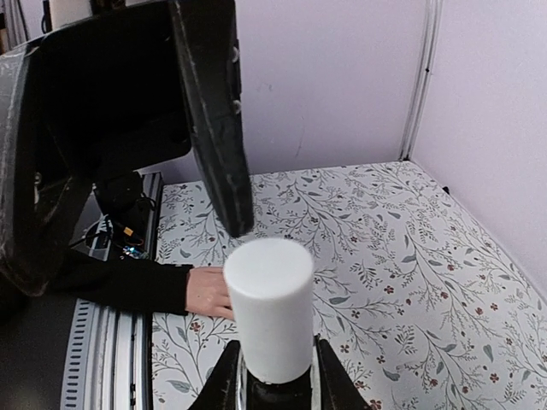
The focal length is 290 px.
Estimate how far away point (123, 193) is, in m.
0.45
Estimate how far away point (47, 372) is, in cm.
28.5
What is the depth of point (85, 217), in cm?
56.5
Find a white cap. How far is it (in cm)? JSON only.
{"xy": [268, 272], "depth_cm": 4.5}
